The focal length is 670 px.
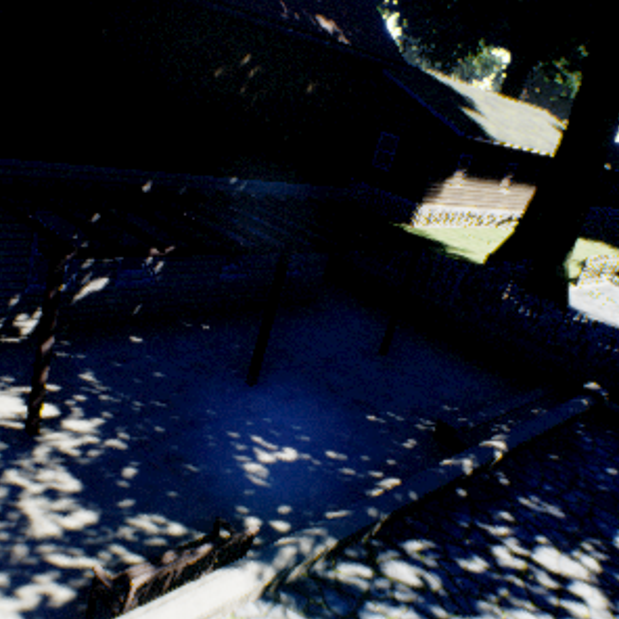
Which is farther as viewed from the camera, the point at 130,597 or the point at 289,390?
the point at 289,390

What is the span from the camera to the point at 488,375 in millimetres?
18138

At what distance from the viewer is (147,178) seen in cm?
1357

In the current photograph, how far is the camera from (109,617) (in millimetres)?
7374

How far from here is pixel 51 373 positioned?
11.9 meters

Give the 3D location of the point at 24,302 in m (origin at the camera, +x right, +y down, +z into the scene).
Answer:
(-5.55, -0.14, 12.61)

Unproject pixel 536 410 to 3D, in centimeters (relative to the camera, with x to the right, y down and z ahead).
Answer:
(531, 241, 1624)

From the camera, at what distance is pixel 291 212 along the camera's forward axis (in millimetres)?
15808

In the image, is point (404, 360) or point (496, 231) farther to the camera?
point (496, 231)

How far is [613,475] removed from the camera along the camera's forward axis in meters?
12.1

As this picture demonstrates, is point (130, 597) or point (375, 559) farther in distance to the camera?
point (375, 559)

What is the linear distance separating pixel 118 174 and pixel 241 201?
2.80 metres

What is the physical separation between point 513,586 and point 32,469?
6.61 meters

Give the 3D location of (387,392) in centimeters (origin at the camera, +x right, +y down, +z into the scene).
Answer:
(172, 188, 1530)

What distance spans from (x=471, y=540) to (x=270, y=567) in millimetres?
3287

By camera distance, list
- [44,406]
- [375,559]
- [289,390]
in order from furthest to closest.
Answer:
[289,390] → [44,406] → [375,559]

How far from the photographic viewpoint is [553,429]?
12952 millimetres

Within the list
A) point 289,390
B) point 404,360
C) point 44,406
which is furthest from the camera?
point 404,360

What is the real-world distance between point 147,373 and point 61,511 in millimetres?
4457

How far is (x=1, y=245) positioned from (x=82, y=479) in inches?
193

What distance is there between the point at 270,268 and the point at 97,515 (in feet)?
32.1

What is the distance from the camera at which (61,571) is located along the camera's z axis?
7.77 metres

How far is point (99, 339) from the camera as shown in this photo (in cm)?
1369
